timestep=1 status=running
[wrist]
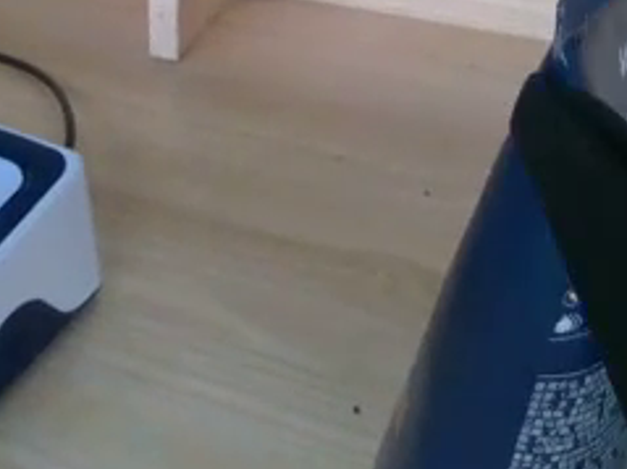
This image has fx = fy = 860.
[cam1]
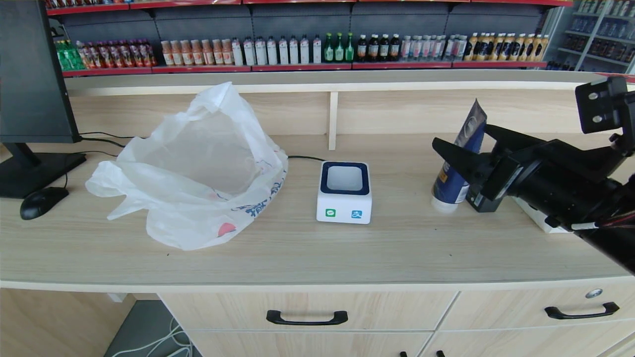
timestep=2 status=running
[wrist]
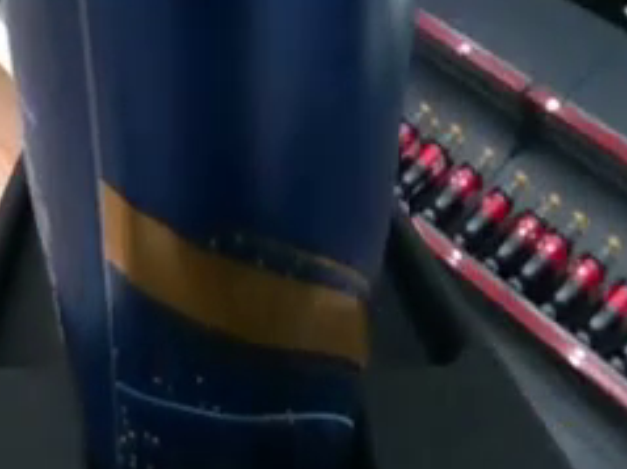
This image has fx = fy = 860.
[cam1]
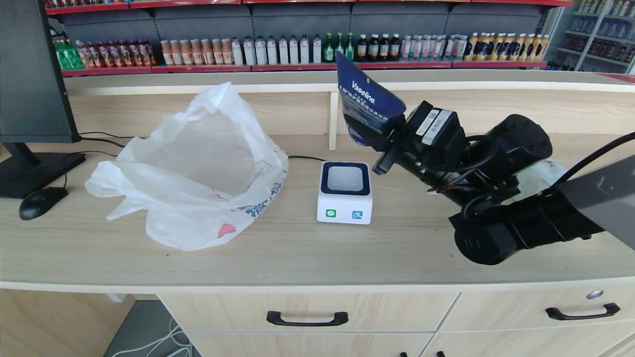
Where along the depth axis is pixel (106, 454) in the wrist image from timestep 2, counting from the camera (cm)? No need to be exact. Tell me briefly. Close to 7 cm.
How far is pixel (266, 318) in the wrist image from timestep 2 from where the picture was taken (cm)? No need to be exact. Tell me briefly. The camera is 6 cm from pixel (266, 318) in the wrist image from timestep 2.
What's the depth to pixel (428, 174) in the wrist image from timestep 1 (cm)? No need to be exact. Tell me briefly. 40 cm, roughly.
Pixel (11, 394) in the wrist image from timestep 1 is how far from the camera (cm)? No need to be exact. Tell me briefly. 29 cm, roughly.
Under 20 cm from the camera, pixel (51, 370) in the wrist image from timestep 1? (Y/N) N
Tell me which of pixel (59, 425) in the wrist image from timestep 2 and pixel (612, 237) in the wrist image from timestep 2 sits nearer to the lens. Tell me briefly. That's pixel (59, 425) in the wrist image from timestep 2.
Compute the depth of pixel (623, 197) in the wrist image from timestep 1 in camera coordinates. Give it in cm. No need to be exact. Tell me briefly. Looks like 11 cm.
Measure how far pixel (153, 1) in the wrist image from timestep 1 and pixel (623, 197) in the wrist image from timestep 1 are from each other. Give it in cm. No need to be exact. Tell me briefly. About 38 cm.
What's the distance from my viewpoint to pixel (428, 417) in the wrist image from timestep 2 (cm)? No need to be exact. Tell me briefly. Depth: 8 cm.
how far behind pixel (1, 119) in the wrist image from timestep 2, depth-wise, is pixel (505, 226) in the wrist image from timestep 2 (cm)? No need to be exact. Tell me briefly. Something like 127 cm.
